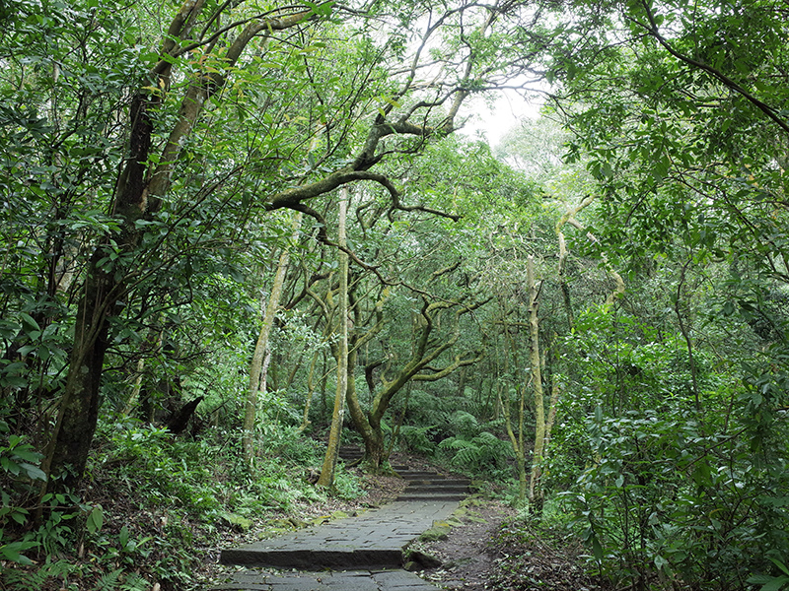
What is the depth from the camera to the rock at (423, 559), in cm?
544.5
